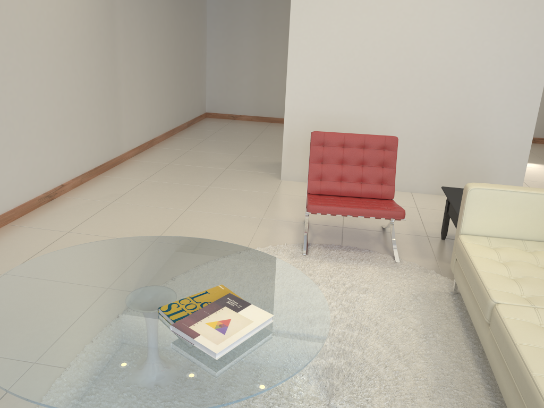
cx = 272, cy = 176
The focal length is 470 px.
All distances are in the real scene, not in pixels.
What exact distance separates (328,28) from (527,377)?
3.74 metres

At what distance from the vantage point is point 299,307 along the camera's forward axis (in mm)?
2064

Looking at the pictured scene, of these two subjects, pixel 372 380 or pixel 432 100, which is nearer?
pixel 372 380

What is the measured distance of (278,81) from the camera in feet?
27.4

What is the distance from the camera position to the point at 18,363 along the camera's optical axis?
164cm

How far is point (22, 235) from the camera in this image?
3550mm

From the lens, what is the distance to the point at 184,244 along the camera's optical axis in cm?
261

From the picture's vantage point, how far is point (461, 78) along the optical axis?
15.2 feet

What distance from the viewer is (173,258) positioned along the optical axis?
8.01 feet

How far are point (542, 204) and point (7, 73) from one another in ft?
12.5

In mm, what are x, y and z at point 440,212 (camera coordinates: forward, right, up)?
(4465, 1596, -347)

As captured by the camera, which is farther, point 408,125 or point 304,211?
point 408,125

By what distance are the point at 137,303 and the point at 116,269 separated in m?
0.35

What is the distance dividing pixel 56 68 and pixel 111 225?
5.03 feet

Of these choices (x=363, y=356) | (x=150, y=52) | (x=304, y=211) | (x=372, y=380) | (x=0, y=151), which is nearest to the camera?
(x=372, y=380)

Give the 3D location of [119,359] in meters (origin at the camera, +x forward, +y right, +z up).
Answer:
(1.69, -0.55, -0.66)

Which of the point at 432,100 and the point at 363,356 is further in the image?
the point at 432,100

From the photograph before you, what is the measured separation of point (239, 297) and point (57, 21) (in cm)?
330

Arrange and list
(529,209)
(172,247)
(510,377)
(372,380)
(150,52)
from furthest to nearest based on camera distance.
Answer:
1. (150,52)
2. (529,209)
3. (172,247)
4. (372,380)
5. (510,377)

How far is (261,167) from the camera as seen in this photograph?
18.6 ft

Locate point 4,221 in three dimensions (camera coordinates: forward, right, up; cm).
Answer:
(370, -210, -35)

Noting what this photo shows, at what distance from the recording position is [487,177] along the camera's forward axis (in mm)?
4838

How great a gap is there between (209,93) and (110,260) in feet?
21.4
